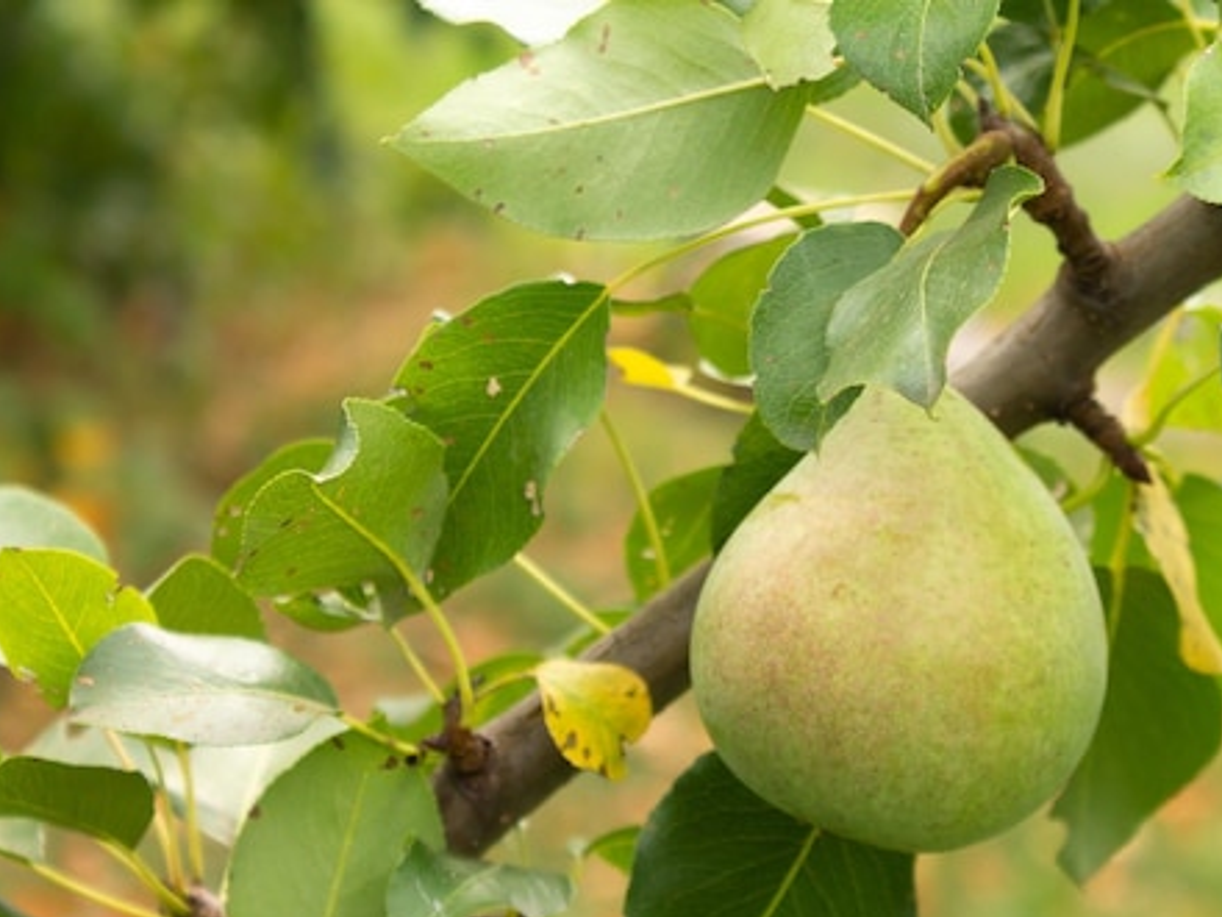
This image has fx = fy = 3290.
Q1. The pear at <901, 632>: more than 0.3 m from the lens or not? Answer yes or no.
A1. yes

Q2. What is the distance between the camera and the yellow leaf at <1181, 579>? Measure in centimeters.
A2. 63.2 cm

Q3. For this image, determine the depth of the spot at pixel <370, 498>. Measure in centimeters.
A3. 58.5 cm

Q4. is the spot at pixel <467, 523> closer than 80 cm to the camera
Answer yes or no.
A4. yes

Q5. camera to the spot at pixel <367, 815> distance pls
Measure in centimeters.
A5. 60.3 cm

